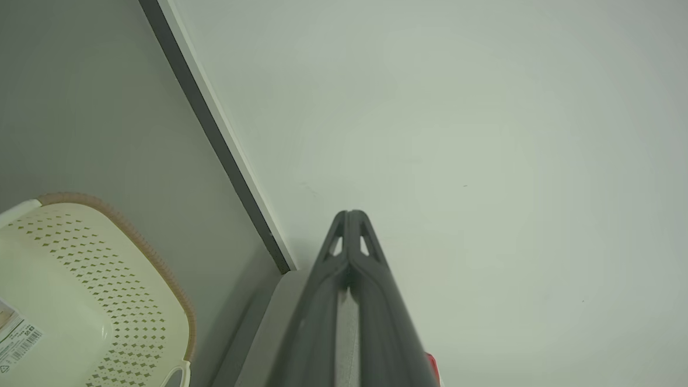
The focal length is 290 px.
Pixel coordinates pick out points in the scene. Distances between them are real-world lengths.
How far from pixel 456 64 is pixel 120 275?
2.126ft

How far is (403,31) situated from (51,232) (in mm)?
597

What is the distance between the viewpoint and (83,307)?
15.26 inches

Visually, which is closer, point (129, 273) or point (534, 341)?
point (129, 273)

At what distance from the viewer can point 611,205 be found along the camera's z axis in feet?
2.082

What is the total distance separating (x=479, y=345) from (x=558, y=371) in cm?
29.2

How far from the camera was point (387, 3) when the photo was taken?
0.504m

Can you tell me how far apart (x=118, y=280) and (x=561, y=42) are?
31.79 inches

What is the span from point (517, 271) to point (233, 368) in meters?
0.778

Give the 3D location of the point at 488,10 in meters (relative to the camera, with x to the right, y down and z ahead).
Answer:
(0.253, -0.320, 0.492)

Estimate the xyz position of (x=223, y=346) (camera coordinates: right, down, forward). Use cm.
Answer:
(-29.3, 37.4, 66.4)

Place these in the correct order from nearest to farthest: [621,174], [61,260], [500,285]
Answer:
1. [61,260]
2. [621,174]
3. [500,285]

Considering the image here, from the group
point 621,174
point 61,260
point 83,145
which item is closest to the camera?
point 61,260

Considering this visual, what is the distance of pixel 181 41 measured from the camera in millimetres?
560

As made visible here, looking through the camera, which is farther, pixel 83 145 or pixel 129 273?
pixel 83 145

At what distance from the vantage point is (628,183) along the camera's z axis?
0.600 meters

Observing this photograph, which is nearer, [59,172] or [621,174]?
[59,172]

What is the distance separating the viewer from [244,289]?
77.2 cm

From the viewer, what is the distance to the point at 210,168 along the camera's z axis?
71.3 cm

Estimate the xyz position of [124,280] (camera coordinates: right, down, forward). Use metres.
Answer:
(-0.295, 0.117, 0.366)

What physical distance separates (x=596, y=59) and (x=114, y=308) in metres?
0.908

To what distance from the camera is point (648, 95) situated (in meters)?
0.510

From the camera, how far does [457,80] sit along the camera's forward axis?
55.8 cm
